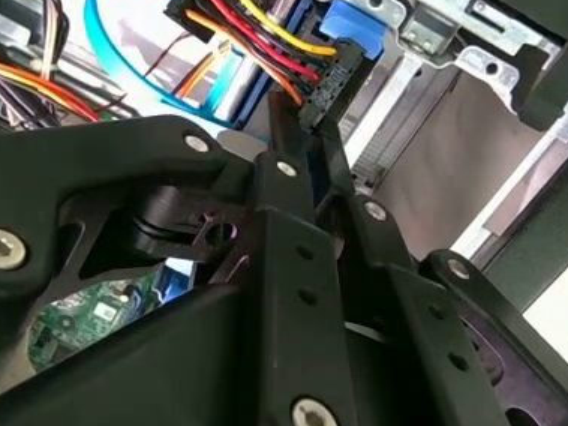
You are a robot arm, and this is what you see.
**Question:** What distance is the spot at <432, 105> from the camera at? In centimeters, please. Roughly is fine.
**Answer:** 32 cm.

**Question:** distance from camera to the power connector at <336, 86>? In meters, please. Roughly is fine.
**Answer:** 0.16 m.

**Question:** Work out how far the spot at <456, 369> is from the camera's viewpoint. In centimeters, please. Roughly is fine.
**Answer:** 9 cm.

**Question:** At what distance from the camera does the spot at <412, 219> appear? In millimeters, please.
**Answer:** 279 mm.

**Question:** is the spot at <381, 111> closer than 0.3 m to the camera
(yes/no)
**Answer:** Yes.

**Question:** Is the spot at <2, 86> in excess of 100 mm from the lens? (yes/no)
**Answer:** Yes.

